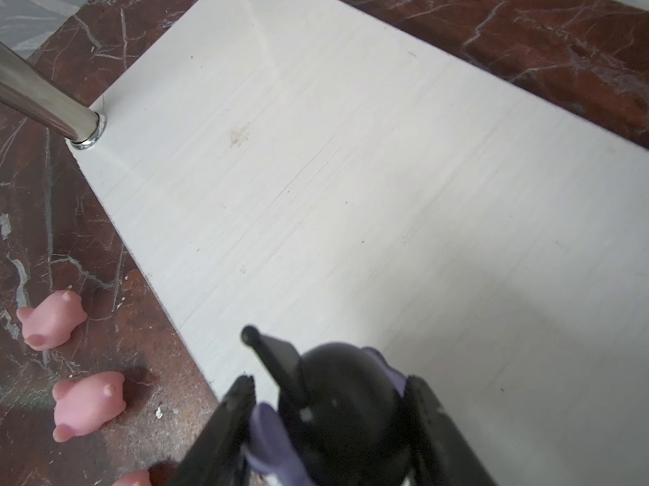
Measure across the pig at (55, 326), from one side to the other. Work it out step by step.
True size ≈ 3.4 cm
Opposite edges: (43, 300), (63, 343)
Apparent size = √((63 − 43)² + (343 − 300)²) = 47 px
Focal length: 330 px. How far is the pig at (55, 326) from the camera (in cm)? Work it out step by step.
Depth = focal length × true size / apparent size = 330 × 3.4 / 47 = 23.9 cm
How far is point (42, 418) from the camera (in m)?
0.24
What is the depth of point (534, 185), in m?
0.14
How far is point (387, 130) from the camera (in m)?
0.17
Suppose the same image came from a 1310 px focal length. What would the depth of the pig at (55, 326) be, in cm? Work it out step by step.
Depth = focal length × true size / apparent size = 1310 × 3.4 / 47 = 94.8 cm
